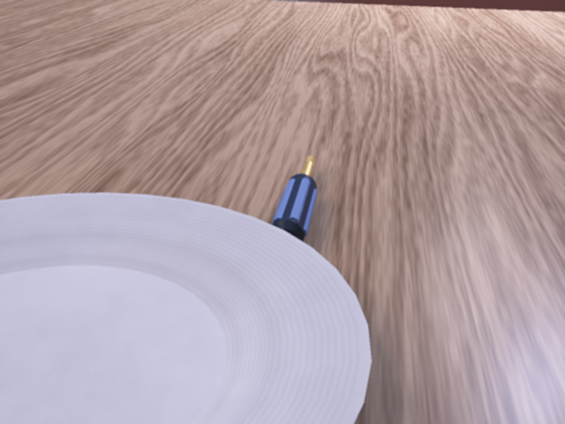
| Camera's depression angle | 24 degrees |
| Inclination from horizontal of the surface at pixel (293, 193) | 7 degrees |
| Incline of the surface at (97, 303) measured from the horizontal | 0 degrees |
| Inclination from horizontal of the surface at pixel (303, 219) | 53 degrees |
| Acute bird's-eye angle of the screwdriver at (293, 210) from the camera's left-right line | 82 degrees |
